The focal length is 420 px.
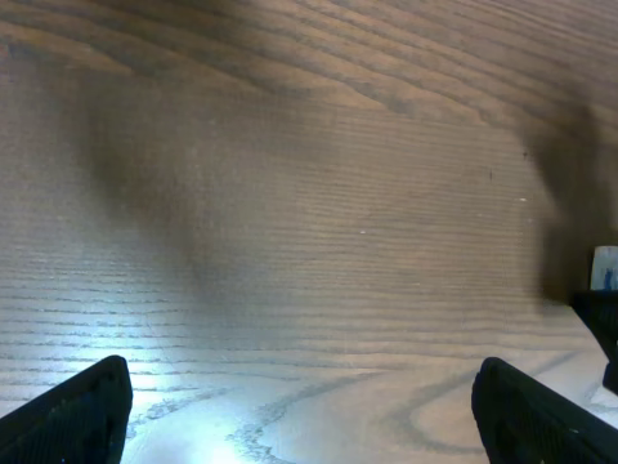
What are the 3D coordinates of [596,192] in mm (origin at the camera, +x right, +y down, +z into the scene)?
(248, -34, 363)

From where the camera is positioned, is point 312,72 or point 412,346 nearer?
point 312,72

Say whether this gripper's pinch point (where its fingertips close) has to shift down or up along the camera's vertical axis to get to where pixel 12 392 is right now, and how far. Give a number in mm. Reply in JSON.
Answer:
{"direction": "down", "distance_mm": 51}

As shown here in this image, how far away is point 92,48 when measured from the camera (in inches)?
8.71

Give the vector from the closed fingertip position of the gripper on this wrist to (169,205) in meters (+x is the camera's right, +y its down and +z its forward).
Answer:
(-0.077, -0.049, 0.144)

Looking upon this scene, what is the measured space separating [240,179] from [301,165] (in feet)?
0.134

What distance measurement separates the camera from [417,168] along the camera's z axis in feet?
0.976

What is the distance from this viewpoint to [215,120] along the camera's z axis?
0.808ft

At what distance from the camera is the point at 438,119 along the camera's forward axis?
302mm

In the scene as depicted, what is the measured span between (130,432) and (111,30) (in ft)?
0.742

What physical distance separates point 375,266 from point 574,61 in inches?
9.70

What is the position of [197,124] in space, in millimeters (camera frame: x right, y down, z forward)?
(-65, -63, 242)

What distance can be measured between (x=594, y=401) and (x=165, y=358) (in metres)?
0.371

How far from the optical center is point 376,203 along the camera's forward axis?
0.941 feet

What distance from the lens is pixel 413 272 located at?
0.985 feet

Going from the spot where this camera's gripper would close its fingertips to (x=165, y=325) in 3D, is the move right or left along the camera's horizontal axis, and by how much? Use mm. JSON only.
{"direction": "left", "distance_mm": 80}

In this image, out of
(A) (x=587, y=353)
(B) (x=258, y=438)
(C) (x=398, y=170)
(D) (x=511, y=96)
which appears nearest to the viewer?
(B) (x=258, y=438)

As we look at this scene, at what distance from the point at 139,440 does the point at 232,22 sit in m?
0.252

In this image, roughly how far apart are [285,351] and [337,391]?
0.049m

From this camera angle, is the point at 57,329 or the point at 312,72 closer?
the point at 57,329

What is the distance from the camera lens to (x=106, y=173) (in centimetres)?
22.7

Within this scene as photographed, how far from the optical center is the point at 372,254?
0.288m

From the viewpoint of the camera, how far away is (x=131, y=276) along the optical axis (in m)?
0.234

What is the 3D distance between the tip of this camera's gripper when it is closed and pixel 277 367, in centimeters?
18.1

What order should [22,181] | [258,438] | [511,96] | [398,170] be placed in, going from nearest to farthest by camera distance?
[22,181]
[258,438]
[398,170]
[511,96]

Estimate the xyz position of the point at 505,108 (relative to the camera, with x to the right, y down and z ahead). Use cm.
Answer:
(15.1, -9.5, 32.3)

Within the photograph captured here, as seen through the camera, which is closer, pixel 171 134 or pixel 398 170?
pixel 171 134
